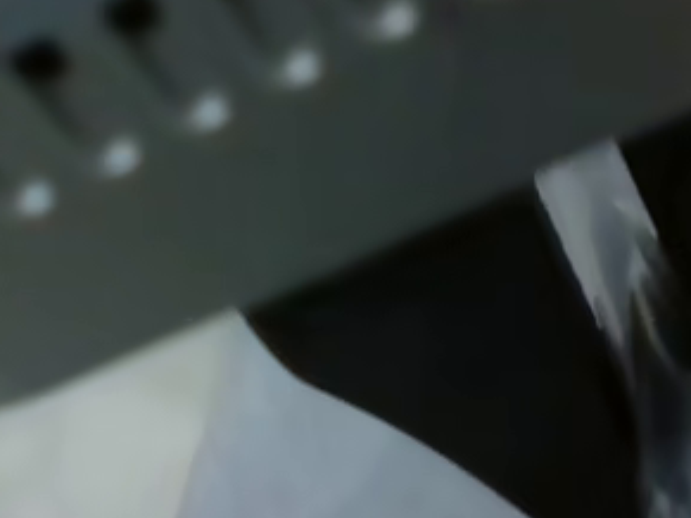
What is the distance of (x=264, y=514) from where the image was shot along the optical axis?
0.346 meters

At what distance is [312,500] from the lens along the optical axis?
345mm

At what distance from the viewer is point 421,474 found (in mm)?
341

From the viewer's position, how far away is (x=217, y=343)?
0.371 m

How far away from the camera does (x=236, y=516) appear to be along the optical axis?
348mm
